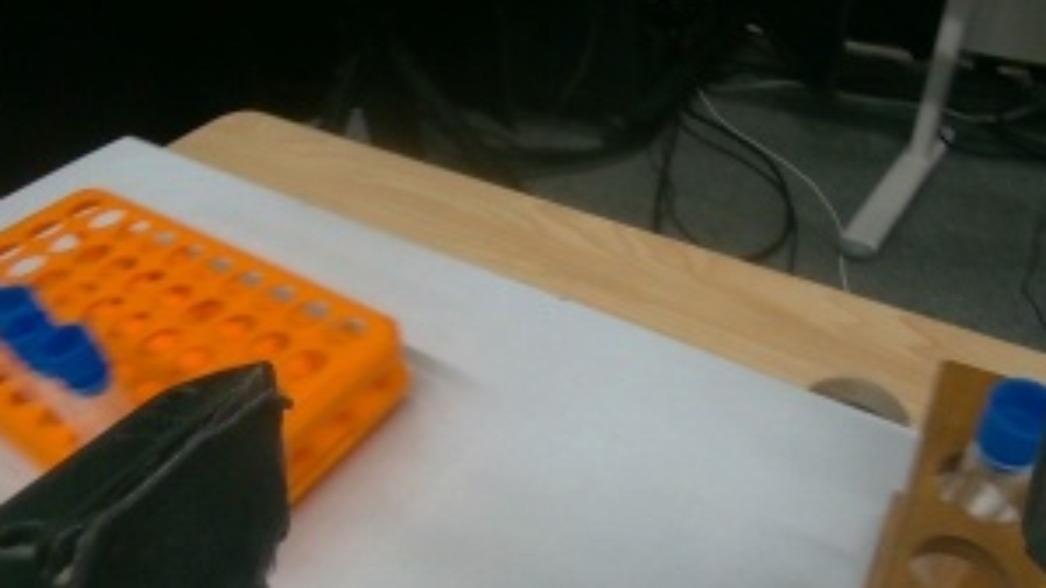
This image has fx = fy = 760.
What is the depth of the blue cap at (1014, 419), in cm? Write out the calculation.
True size ≈ 2.1 cm
Endpoints: (1000, 467), (1026, 380)
Size in the image = √((1026 - 1000)² + (467 - 380)²) = 91 px
Distance = focal length × true size / size in the image = 760 × 2.1 / 91 = 17.5 cm
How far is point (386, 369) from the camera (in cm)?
32.5
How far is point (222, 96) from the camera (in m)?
1.340
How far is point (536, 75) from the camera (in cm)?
153.1
